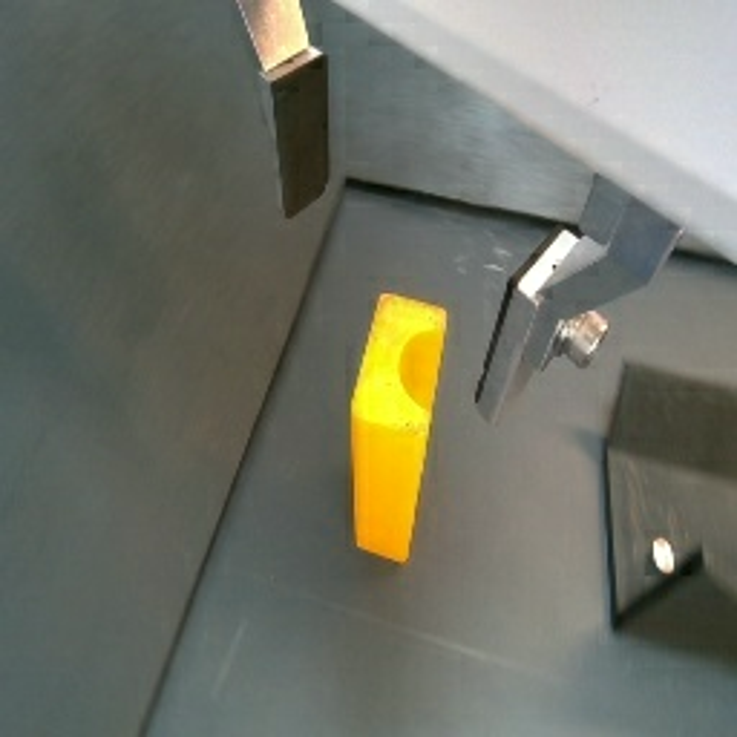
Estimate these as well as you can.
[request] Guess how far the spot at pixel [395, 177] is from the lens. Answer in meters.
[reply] That's 0.370 meters.
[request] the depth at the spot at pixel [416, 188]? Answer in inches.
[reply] It's roughly 14.5 inches from the lens.
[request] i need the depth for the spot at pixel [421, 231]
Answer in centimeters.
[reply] Depth: 35.8 centimeters.
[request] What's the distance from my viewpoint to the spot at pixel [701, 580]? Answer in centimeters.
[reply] Around 16.9 centimeters.
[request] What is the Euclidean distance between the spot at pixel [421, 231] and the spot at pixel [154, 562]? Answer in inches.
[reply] Close to 10.1 inches.
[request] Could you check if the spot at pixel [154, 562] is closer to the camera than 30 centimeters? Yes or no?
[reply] Yes
